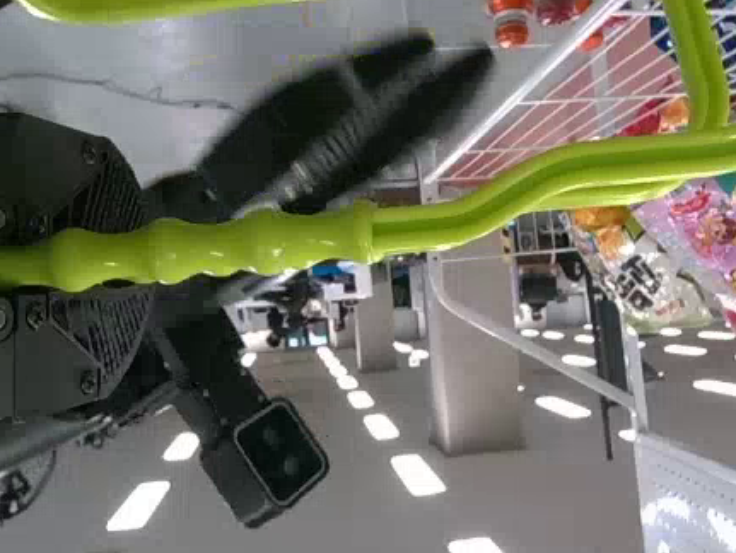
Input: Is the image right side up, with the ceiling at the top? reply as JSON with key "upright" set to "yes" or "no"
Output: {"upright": "no"}
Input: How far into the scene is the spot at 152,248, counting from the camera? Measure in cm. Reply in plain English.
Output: Maybe 13.5 cm.
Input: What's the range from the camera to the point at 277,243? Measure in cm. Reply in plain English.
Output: Estimated at 13.7 cm.
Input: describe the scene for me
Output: The view is upside down, with rows of bright ceiling lights in the lower part of the frame. A glossy lime green bar crosses in front of black robot hardware, including blurred gripper fingers. On the right are a white wire rack and colorful packaged goods, with a pillar and a large indoor space behind.
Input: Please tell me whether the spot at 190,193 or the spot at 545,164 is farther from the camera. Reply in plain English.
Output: The spot at 190,193 is farther.
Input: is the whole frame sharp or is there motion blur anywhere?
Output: Motion blur on the black gripper fingers
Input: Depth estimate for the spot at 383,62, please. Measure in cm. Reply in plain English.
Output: The spot at 383,62 sits about 22.8 cm away.
